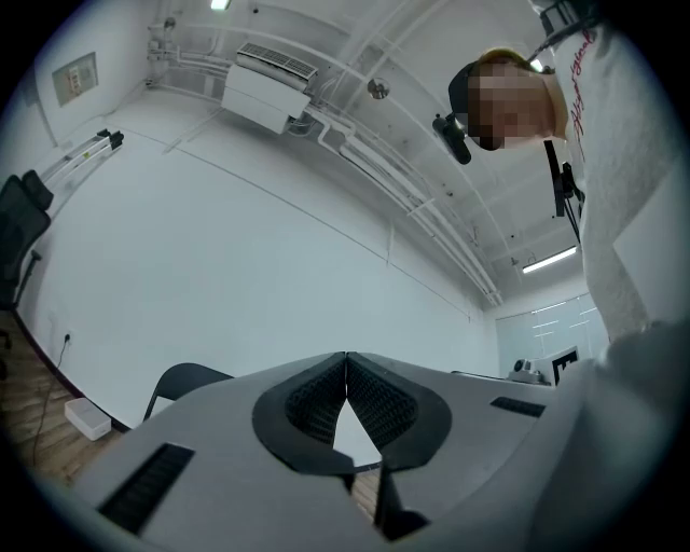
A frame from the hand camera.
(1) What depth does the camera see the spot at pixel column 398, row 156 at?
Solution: Approximately 182.5cm.
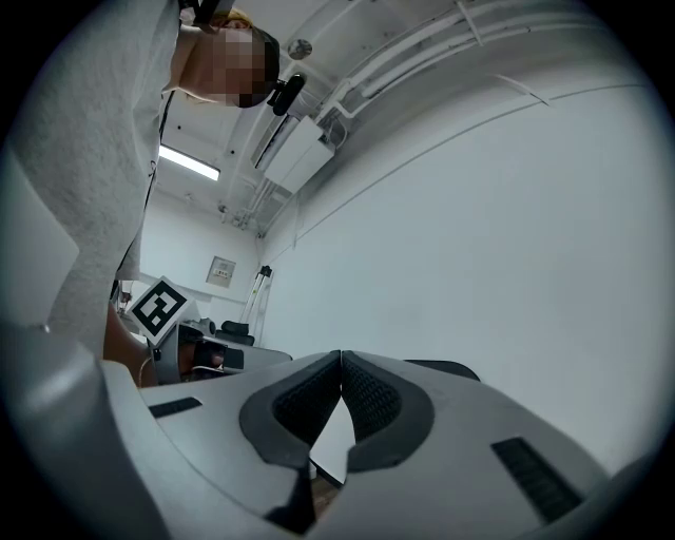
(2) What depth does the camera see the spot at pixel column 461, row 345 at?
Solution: Approximately 47.5cm.
